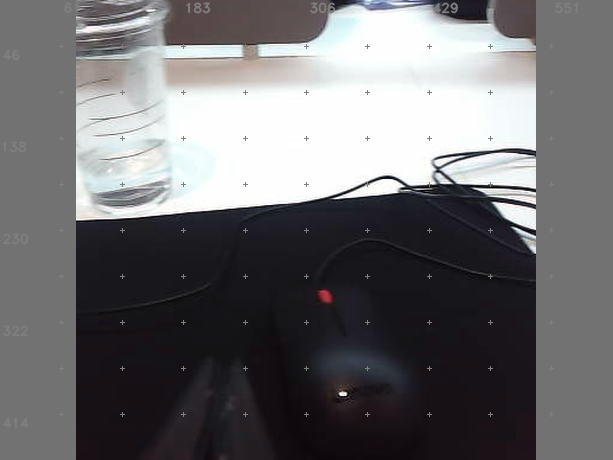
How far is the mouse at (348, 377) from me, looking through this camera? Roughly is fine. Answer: Depth: 23 centimetres.
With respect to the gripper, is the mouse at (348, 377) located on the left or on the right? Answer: Pretty sure it's right.
